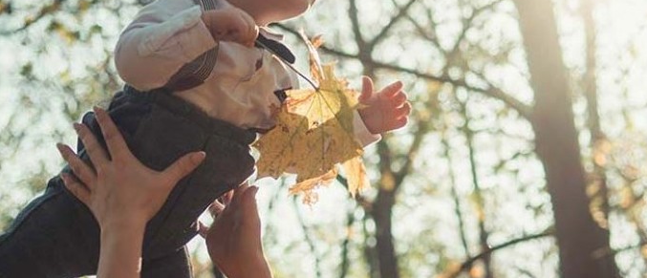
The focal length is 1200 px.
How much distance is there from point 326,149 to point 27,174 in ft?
20.5

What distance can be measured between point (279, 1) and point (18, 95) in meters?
6.03

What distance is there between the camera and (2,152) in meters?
8.04

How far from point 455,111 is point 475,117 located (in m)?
0.14

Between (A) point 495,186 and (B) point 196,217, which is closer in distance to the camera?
(B) point 196,217

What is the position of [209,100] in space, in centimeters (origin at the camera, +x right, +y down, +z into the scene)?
(-16, -5, 165)

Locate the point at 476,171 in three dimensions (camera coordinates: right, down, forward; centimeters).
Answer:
(107, 23, 833)

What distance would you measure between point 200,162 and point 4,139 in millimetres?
6595

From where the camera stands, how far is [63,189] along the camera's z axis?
1706 millimetres

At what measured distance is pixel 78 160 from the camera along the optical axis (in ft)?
5.49

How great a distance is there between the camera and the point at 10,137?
7879 mm

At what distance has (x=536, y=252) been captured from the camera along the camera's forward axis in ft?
31.6

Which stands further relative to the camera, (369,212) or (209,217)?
(369,212)

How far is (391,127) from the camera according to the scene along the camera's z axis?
5.85ft

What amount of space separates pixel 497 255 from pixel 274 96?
860 centimetres

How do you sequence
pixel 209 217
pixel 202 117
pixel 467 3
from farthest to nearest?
pixel 467 3
pixel 209 217
pixel 202 117

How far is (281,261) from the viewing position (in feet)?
31.6

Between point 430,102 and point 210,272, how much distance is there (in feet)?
8.37

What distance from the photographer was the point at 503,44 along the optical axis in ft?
23.7

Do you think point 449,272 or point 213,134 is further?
point 449,272

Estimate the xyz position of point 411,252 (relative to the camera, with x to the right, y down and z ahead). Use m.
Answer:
(0.76, 0.98, 10.34)

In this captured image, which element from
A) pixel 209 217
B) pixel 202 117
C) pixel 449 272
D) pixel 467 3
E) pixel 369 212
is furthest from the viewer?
pixel 369 212

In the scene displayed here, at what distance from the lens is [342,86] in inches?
68.5
